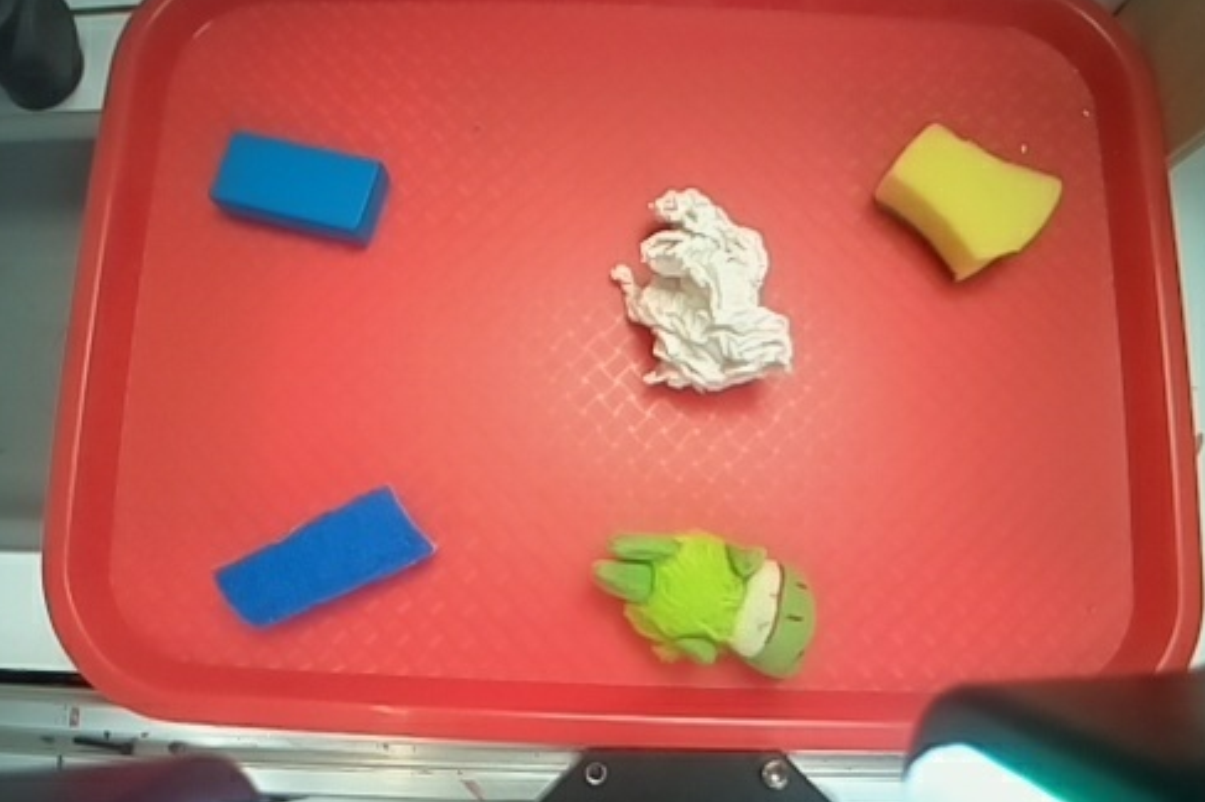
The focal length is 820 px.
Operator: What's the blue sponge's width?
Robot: 2.8 centimetres
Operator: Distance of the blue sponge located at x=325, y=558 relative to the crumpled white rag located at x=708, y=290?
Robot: 15.8 centimetres
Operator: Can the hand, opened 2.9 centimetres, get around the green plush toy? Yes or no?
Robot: No
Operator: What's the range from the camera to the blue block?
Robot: 29.2 centimetres
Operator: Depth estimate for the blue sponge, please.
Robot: 27.4 centimetres
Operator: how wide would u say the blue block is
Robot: 3.2 centimetres
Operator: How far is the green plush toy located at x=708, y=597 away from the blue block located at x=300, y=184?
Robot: 20.6 centimetres
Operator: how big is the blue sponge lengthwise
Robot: 6.9 centimetres
